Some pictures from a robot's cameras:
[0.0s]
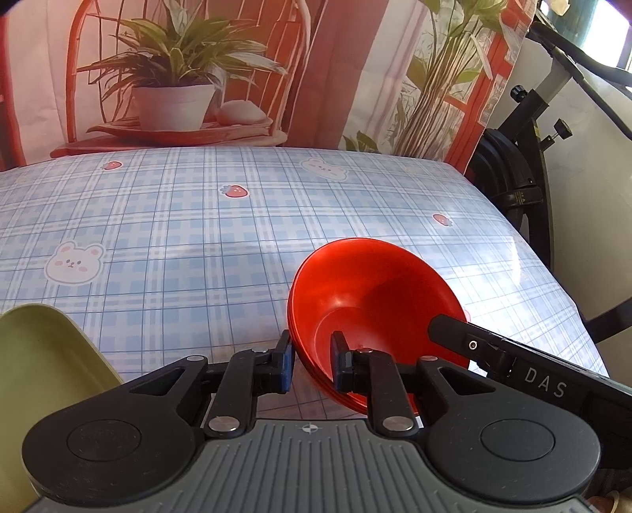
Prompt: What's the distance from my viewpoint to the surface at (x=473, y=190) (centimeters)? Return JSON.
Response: {"estimate_cm": 48.4}

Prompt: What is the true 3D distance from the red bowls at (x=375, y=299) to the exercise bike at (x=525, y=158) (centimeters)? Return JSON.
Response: {"estimate_cm": 74.3}

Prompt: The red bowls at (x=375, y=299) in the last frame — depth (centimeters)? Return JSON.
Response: {"estimate_cm": 20.9}

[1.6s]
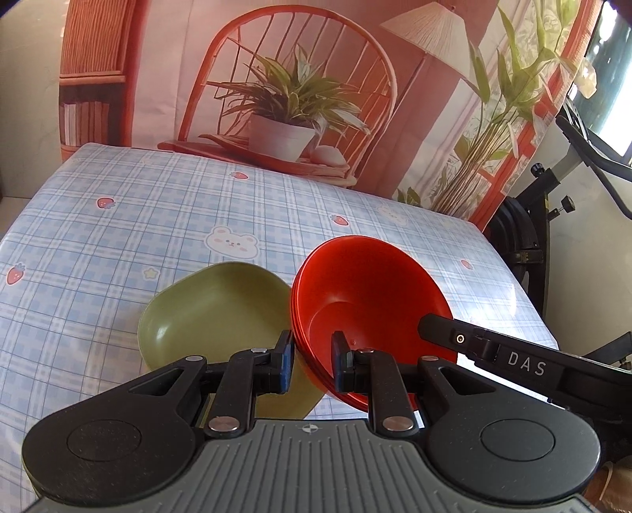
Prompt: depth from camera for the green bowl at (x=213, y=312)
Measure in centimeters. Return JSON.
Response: {"estimate_cm": 25.8}

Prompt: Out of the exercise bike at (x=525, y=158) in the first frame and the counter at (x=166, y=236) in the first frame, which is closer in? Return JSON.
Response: {"estimate": "counter"}

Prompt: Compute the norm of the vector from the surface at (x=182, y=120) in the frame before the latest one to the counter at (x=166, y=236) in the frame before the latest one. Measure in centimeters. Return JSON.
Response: {"estimate_cm": 29.5}

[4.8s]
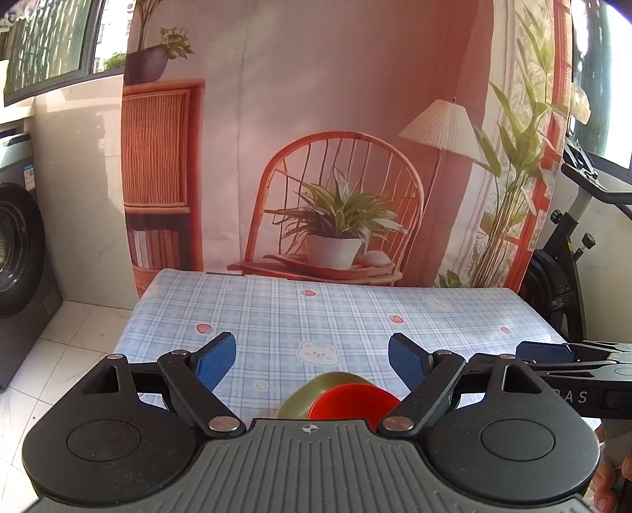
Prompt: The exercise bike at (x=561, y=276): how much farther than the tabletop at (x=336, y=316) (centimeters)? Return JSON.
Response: {"estimate_cm": 19.3}

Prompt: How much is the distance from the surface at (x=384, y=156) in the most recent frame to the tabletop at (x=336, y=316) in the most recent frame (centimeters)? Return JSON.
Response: {"estimate_cm": 37.1}

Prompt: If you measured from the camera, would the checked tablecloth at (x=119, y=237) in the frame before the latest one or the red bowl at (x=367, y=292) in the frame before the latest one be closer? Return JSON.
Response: {"estimate": "red bowl"}

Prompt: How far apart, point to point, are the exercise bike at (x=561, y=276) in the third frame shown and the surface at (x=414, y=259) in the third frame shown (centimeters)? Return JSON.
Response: {"estimate_cm": 59.0}

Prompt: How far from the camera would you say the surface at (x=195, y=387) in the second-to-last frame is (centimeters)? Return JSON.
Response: {"estimate_cm": 7.8}

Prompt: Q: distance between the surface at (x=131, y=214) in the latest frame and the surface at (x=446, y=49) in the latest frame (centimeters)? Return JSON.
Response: {"estimate_cm": 86.4}

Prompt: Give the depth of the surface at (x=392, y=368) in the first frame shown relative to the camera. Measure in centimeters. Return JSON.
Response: {"estimate_cm": 8.9}

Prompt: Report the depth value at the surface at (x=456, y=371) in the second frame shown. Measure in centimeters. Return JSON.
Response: {"estimate_cm": 8.2}

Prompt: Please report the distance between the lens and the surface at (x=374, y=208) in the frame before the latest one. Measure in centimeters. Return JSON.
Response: {"estimate_cm": 55.0}

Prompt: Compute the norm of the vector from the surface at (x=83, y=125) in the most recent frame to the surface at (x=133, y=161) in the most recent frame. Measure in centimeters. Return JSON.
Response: {"estimate_cm": 61.2}

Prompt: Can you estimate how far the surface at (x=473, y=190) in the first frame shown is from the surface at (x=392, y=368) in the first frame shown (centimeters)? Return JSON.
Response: {"estimate_cm": 51.6}

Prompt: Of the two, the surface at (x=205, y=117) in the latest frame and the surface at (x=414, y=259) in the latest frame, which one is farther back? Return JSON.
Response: {"estimate": "surface at (x=414, y=259) in the latest frame"}

